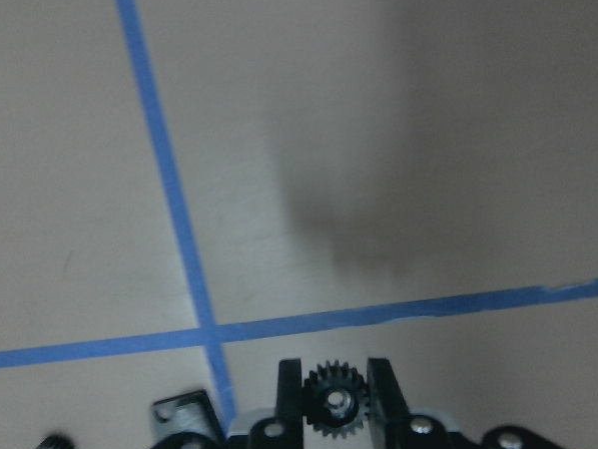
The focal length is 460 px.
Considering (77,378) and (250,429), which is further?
(77,378)

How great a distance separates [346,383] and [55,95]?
21.0cm

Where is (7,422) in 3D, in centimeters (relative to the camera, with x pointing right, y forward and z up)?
(-17.4, 27.7, -11.8)

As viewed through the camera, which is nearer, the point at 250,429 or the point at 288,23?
the point at 250,429

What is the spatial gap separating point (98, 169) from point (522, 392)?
0.255m

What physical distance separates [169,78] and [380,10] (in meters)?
0.110

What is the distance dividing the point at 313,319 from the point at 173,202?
0.097 metres

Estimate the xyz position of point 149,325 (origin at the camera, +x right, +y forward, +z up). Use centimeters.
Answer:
(-8.3, 26.0, -5.6)

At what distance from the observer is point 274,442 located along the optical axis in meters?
0.108

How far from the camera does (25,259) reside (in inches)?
10.24

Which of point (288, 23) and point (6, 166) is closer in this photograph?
point (288, 23)

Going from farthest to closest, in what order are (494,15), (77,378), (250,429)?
(77,378) → (494,15) → (250,429)

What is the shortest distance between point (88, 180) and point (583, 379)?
282mm

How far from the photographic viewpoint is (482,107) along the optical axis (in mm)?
227

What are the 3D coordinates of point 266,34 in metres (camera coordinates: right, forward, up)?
(-0.016, 0.230, 0.094)

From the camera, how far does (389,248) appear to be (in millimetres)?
242

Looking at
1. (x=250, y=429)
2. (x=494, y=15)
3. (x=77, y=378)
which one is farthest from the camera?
(x=77, y=378)

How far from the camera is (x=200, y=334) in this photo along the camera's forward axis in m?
0.258

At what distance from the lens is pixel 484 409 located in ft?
0.822

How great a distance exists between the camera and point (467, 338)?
0.245 meters

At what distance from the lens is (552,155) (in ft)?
0.747

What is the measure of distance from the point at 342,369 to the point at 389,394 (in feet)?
0.073

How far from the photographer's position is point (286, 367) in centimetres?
15.1
